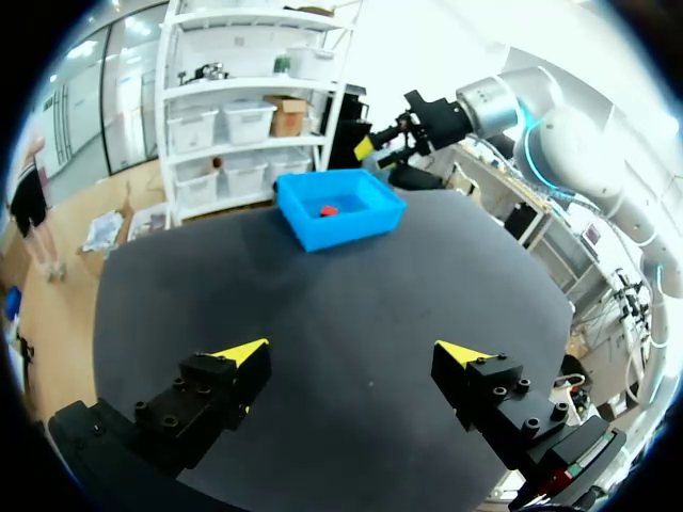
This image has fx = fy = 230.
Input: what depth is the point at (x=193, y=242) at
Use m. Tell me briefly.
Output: The distance from the camera to the point at (x=193, y=242) is 0.340 meters.
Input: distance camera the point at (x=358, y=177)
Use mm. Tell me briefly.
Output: Looking through the camera, the point at (x=358, y=177) is about 538 millimeters away.
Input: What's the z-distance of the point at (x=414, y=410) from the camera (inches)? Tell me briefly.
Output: Relative to the camera, the point at (x=414, y=410) sits at a depth of 9.5 inches.
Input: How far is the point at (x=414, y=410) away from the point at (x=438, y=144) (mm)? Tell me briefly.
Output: The distance of the point at (x=414, y=410) from the point at (x=438, y=144) is about 393 millimeters.
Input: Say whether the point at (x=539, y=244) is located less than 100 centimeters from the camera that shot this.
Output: no
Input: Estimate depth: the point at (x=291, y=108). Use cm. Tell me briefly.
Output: The point at (x=291, y=108) has a depth from the camera of 110.7 centimeters.
